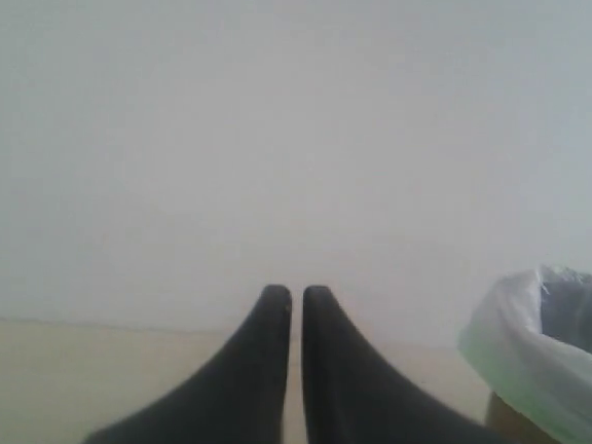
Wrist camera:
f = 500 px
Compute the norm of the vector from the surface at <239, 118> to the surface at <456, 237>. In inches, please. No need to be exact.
around 14 in
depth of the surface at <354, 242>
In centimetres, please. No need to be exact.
around 70 cm
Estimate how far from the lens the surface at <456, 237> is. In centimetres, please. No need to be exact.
around 72 cm
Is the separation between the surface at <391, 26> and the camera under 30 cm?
no
